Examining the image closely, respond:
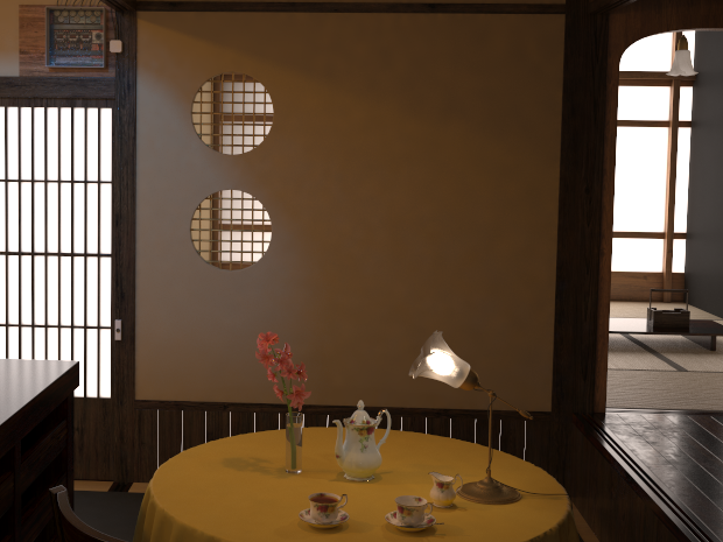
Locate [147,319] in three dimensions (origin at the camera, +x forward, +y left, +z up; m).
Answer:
(5.30, 1.11, -0.25)

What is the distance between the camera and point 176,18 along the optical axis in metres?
5.12

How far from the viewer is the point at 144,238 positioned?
17.2 feet

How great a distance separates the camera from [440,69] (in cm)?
519

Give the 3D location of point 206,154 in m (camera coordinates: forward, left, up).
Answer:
(5.21, 0.79, 0.59)

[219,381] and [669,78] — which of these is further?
[669,78]

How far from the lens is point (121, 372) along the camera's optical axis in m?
5.31

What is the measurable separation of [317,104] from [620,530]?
243 cm

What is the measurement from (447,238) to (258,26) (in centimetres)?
144

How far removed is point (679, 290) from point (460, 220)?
112 inches

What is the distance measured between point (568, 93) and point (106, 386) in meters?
3.74

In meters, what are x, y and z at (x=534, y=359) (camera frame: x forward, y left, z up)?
(5.37, -0.87, -0.45)

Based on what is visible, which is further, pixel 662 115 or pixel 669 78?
pixel 662 115

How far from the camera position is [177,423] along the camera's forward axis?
5.35 metres

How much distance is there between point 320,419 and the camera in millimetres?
5372

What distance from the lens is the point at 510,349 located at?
536cm

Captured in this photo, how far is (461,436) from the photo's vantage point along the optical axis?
17.7 ft

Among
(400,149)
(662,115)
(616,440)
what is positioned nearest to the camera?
(616,440)

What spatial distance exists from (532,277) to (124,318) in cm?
210

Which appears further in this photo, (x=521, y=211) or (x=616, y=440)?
(x=521, y=211)

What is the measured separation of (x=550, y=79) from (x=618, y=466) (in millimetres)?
1910

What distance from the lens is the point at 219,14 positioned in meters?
5.13

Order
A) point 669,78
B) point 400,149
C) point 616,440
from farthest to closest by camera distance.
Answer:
point 669,78 → point 400,149 → point 616,440
